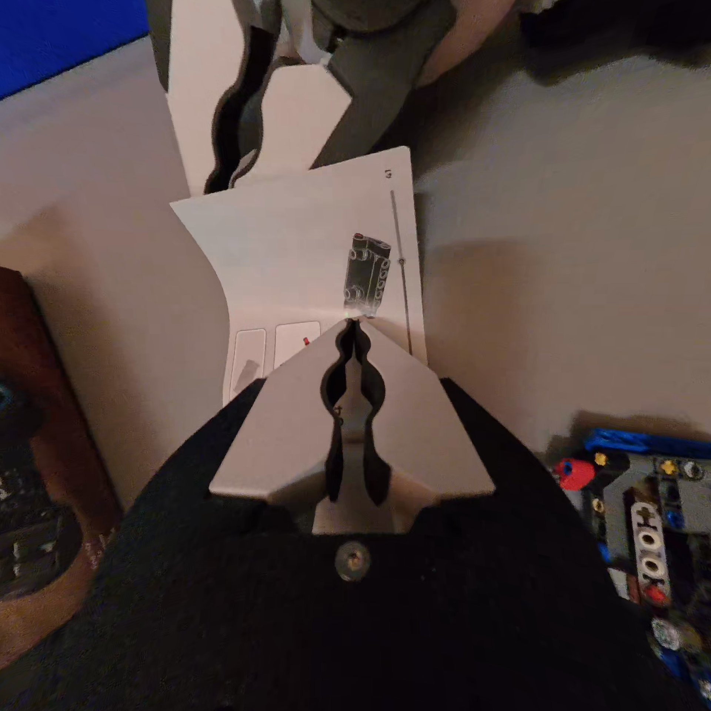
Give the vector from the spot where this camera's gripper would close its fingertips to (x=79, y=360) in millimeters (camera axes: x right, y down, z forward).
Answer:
(-164, 18, 24)

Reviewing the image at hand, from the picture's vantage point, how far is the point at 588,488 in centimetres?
12.1

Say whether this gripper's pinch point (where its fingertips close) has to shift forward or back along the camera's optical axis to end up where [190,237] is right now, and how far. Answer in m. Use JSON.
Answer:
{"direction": "forward", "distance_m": 0.020}

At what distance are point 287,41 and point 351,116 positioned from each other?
0.205 ft

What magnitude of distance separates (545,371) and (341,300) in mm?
102

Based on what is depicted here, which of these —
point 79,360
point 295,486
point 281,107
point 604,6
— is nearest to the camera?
point 295,486

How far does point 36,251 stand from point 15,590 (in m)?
0.186

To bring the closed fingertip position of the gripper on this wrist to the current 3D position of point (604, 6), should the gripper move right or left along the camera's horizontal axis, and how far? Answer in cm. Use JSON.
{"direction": "right", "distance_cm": 10.8}

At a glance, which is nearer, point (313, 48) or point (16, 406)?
point (313, 48)

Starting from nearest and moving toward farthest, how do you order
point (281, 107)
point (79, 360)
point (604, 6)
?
point (281, 107) < point (604, 6) < point (79, 360)

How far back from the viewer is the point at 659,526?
0.342ft

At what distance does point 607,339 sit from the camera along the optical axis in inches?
5.31

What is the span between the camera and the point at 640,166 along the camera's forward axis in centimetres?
13.9

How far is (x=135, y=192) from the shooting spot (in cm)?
18.0

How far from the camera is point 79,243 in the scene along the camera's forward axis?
184mm

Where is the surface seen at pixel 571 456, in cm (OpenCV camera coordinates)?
(9.7, 4.5, 13.4)

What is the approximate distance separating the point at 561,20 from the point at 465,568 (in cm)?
22.2

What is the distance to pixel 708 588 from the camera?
87mm

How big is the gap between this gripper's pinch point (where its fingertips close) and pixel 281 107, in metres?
0.090

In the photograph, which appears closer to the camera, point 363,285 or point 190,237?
point 363,285

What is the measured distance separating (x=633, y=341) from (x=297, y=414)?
0.495 ft

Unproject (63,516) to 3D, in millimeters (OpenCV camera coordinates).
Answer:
(-135, 75, 138)

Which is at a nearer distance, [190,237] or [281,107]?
[281,107]

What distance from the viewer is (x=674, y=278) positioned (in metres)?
0.133

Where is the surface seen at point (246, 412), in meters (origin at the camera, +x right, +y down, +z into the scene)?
(-0.031, 0.016, 0.084)

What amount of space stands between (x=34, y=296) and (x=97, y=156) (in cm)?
9.5

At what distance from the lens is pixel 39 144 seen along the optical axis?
0.194m
